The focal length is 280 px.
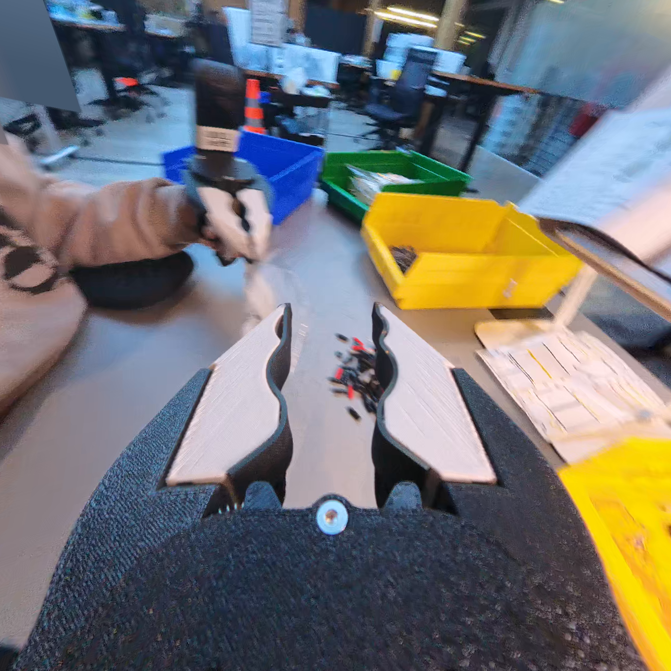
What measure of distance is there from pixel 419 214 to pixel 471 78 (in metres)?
3.073

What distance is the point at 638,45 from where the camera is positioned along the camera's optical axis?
316.1cm

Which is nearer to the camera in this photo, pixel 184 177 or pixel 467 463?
pixel 467 463

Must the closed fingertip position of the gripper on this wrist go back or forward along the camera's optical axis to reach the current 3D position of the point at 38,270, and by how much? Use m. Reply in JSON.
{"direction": "forward", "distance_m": 0.154}

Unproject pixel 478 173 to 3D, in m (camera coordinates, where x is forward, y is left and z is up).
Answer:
(3.962, -2.014, 2.279)

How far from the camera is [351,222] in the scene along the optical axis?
2.098 feet

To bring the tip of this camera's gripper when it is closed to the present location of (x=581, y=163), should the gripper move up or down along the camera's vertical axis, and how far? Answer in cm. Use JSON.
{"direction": "up", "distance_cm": 17.7}

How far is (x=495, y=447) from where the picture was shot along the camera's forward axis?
0.224 feet

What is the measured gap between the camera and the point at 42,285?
1.012 ft

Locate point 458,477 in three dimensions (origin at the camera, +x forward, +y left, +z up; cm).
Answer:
(6.2, -2.7, -3.1)

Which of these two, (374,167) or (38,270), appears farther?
(374,167)

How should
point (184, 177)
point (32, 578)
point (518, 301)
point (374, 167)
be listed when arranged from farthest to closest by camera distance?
point (374, 167), point (518, 301), point (184, 177), point (32, 578)

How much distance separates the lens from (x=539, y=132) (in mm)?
4325

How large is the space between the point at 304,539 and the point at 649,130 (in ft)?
1.421

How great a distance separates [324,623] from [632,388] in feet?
1.505

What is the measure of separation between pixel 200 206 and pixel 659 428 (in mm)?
560

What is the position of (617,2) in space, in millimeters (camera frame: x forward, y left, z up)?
(3328, -3336, 3935)

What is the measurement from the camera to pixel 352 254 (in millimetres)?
537

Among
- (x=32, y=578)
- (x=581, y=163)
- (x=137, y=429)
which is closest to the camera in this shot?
(x=32, y=578)

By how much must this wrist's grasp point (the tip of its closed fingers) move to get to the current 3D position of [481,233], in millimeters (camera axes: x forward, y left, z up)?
(429, -301, 195)

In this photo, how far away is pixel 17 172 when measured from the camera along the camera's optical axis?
318 mm

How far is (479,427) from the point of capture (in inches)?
2.89

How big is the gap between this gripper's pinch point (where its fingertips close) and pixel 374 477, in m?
0.178

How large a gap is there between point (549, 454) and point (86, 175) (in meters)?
3.274

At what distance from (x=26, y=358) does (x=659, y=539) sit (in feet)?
1.902

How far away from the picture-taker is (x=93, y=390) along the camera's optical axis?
280 millimetres

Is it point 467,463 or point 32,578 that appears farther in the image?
point 32,578
